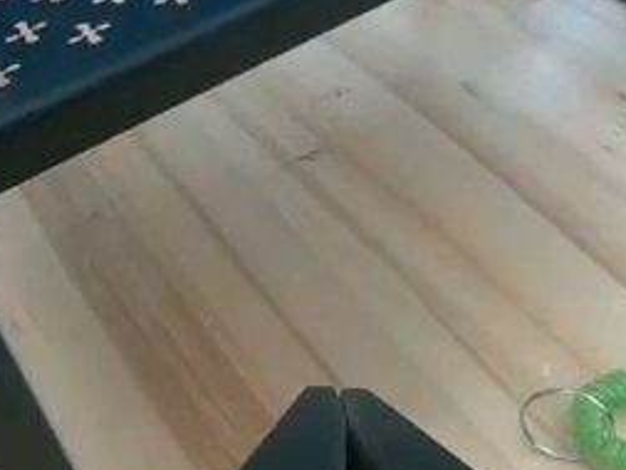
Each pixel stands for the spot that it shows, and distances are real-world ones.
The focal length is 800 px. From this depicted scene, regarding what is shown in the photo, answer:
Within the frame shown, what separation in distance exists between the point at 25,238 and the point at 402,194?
13.6 centimetres

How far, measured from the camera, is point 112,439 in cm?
23.3

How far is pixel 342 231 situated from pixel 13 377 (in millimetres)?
119

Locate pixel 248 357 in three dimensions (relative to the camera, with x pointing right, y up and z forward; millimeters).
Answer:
(-20, -38, 249)

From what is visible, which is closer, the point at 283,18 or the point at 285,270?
the point at 283,18

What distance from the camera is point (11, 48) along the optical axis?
129mm

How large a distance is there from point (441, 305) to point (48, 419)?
127 mm

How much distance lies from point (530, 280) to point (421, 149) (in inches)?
2.72

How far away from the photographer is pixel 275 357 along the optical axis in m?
0.248

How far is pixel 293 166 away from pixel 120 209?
6.6 cm

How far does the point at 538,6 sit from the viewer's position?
14.07 inches

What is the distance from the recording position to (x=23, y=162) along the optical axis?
0.401ft

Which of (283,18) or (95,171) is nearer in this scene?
(283,18)

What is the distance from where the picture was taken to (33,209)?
29.4 cm

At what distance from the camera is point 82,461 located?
228 mm

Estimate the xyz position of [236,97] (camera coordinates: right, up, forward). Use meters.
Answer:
(-0.032, 0.055, 0.328)

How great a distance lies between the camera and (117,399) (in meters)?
0.241

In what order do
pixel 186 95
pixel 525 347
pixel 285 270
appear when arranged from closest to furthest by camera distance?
1. pixel 186 95
2. pixel 525 347
3. pixel 285 270

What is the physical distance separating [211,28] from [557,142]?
0.203 meters

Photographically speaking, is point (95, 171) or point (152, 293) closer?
point (152, 293)

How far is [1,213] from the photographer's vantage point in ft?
0.961

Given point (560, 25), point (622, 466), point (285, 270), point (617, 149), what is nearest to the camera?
point (622, 466)

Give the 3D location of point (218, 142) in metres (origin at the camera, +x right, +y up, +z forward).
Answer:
(-0.037, 0.035, 0.312)
